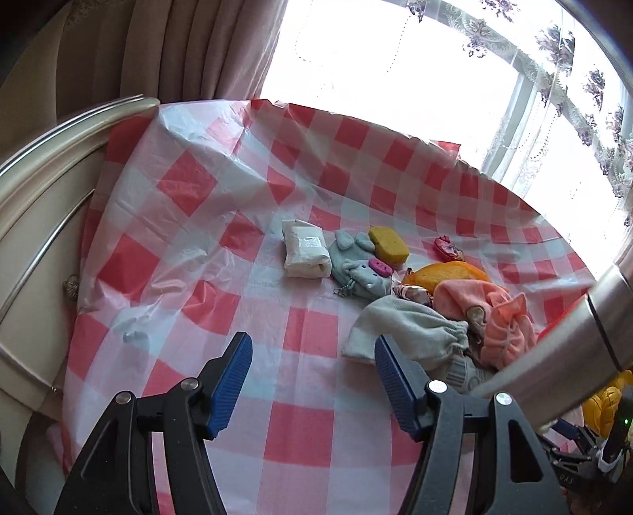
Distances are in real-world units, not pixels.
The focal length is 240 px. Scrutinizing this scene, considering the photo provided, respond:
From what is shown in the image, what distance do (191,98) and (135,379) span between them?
37.2cm

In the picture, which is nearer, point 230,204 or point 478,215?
point 230,204

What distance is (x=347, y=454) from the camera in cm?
16.5

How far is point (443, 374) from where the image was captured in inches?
7.64

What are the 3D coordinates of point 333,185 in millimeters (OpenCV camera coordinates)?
(41, -169, 449)

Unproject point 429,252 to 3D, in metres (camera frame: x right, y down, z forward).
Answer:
(0.221, -0.041, 0.421)

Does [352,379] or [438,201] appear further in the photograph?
[438,201]

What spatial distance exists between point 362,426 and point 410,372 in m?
0.145

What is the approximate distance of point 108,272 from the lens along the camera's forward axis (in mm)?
170

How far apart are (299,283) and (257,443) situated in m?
0.187

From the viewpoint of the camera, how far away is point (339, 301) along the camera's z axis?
0.952ft

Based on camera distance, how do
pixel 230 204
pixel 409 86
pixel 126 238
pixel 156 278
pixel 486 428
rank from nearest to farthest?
pixel 486 428, pixel 126 238, pixel 156 278, pixel 230 204, pixel 409 86

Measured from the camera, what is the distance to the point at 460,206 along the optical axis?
0.481 m

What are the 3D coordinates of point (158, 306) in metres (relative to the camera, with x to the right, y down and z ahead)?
(-0.148, 0.031, 0.200)

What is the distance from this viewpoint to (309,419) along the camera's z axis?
0.185m

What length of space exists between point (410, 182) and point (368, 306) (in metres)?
0.362

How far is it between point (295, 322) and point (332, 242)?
161 mm

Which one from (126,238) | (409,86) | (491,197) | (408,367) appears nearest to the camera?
(408,367)

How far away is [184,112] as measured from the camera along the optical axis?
211 millimetres

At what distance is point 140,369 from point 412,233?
1.581ft

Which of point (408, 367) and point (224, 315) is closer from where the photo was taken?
point (408, 367)

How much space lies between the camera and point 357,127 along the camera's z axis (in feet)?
1.375

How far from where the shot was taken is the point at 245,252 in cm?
30.6
